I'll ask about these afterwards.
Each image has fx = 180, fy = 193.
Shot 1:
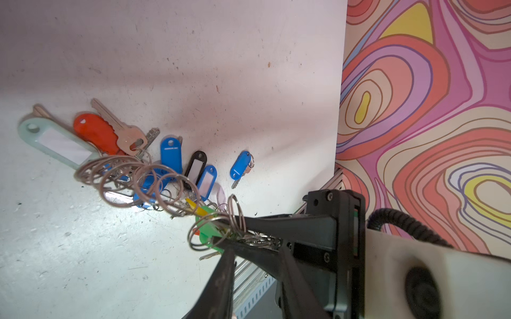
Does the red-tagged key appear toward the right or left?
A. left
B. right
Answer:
A. left
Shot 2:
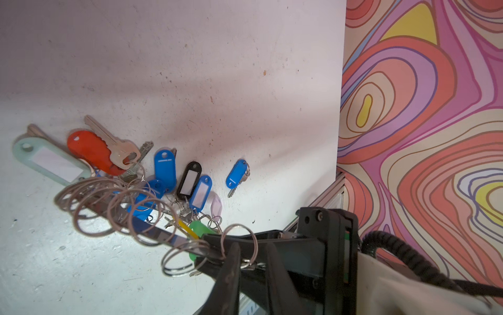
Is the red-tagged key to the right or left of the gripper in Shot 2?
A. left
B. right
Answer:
A. left
